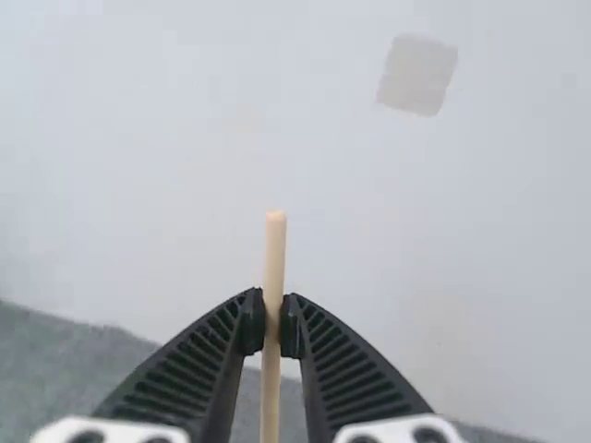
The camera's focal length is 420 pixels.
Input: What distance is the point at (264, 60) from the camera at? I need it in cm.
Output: 38.7 centimetres
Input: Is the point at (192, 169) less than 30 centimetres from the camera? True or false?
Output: False
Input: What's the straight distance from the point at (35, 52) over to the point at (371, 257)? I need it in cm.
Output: 40.8 centimetres
